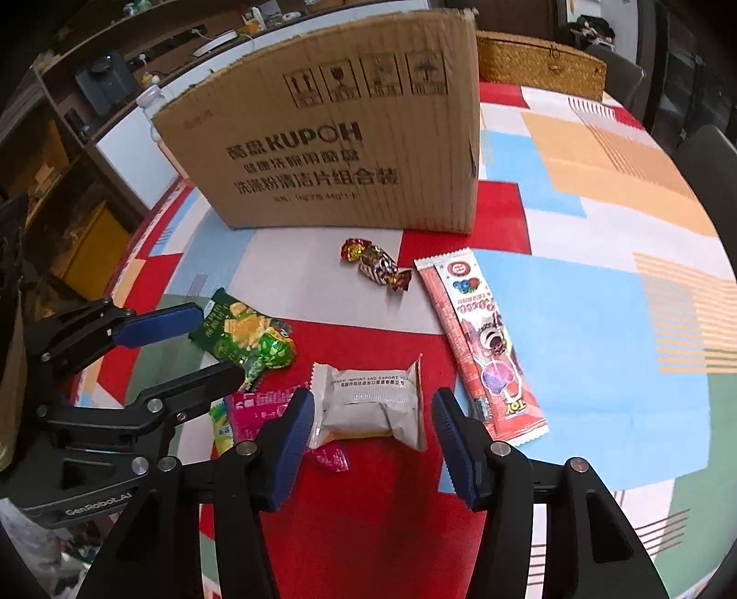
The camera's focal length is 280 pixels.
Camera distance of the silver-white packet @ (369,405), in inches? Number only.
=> 4.9
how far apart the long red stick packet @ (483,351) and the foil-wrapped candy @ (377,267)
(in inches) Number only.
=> 3.2
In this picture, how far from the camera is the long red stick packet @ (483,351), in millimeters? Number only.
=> 144
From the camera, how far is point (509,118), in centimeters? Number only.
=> 26.7
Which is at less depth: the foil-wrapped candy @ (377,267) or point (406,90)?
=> point (406,90)
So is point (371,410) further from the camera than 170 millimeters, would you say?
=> No
